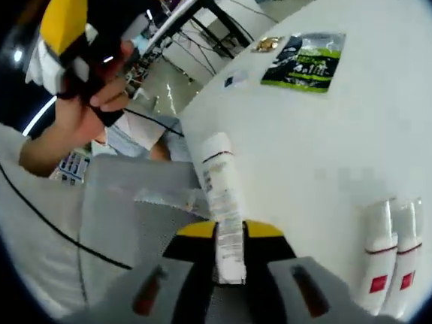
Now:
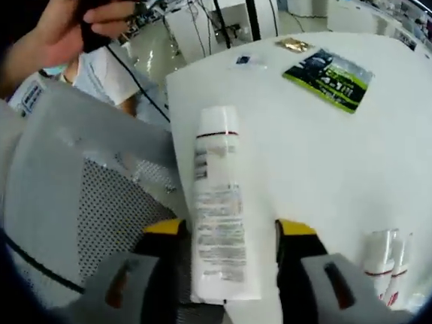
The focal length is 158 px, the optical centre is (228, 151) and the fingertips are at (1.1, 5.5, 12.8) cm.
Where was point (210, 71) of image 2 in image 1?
[207, 103]
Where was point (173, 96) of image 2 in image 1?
[186, 134]
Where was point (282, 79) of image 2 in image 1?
[261, 86]
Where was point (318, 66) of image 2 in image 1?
[290, 57]
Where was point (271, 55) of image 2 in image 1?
[250, 65]
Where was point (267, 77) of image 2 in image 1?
[249, 90]
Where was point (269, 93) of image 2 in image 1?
[252, 105]
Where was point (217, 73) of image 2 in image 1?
[212, 102]
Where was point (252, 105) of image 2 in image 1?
[240, 122]
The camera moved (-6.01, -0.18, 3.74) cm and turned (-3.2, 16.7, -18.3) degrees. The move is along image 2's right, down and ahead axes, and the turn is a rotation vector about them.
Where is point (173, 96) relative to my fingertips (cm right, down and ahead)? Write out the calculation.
In image 1: (186, 134)
Lens distortion: too large to triangulate
Depth by eye ≈ 23.9 cm
Right of the camera ≈ -9.1 cm
Down from the camera ≈ -9.1 cm
Offset = (right, down, depth) − fingertips = (-9.1, -9.1, 23.9) − (1.1, 5.5, 12.8) = (-10.2, -14.6, 11.1) cm
Between the fingers? no
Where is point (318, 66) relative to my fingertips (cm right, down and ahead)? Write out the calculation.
In image 1: (290, 57)
Lens distortion: too large to triangulate
Depth by eye ≈ 19.5 cm
Right of the camera ≈ 14.5 cm
Down from the camera ≈ -13.6 cm
Offset = (right, down, depth) − fingertips = (14.5, -13.6, 19.5) − (1.1, 5.5, 12.8) = (13.4, -19.1, 6.7) cm
Between the fingers? no
